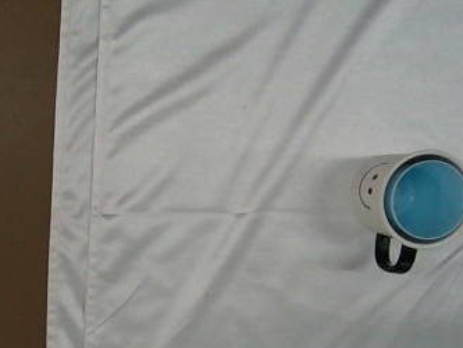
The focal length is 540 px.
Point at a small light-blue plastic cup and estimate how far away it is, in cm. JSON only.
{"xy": [428, 191], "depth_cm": 52.5}
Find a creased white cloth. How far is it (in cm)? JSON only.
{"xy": [264, 35], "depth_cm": 57.6}
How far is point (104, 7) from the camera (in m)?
0.57
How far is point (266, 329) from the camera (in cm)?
61.1
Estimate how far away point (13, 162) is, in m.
0.58
